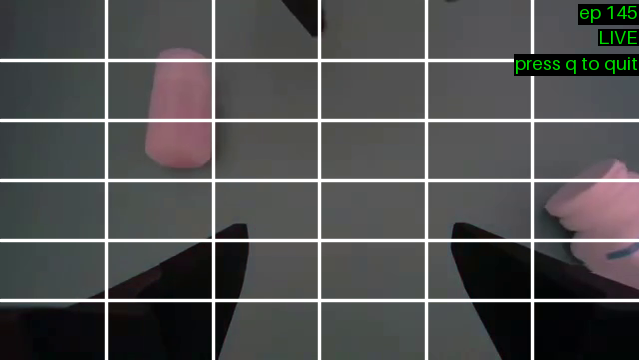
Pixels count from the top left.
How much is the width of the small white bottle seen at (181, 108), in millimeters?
32 mm.
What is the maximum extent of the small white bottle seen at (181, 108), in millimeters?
67 mm.
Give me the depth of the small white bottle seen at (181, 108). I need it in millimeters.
167 mm.
